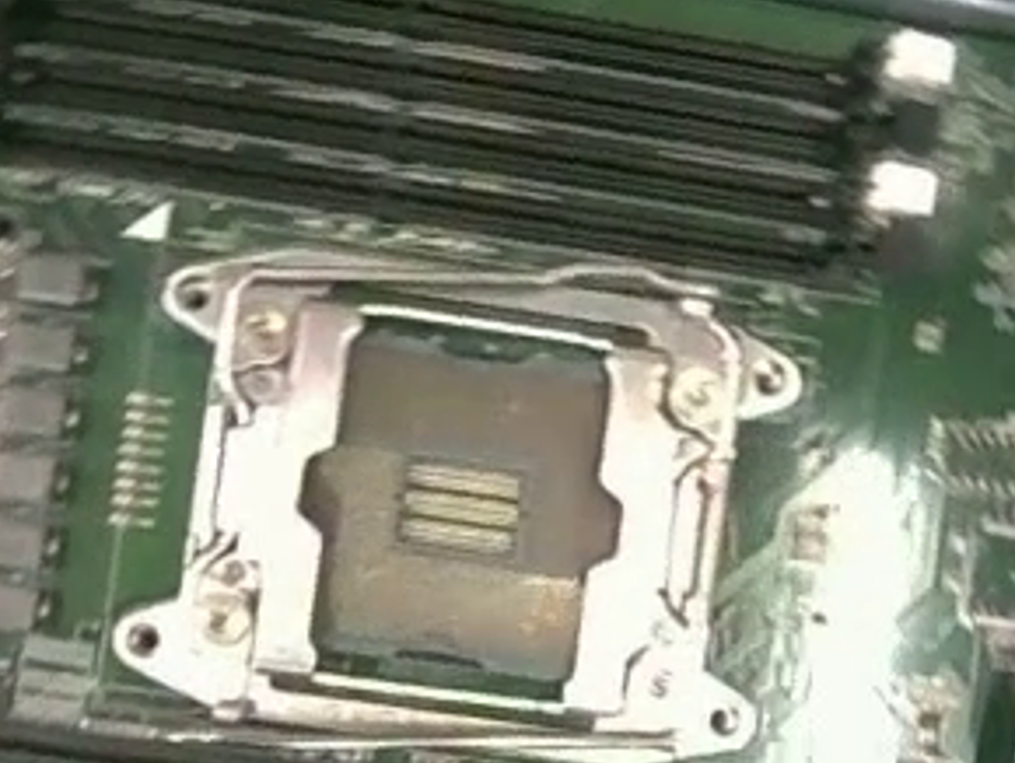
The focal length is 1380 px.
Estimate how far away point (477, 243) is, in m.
0.224
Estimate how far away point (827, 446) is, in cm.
22.6
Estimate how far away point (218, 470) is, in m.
0.219
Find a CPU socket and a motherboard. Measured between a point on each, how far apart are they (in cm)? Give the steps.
CPU socket: at (456, 509), depth ≈ 22.1 cm
Motherboard: at (264, 516), depth ≈ 21.4 cm
Offset in the image plane ≈ 3.0 cm
Depth offset = 22.1 - 21.4 = 0.7 cm
Distance = √(offset in the image plane² + depth offset²) = √(3.0² + 0.7²) = 3.1 cm
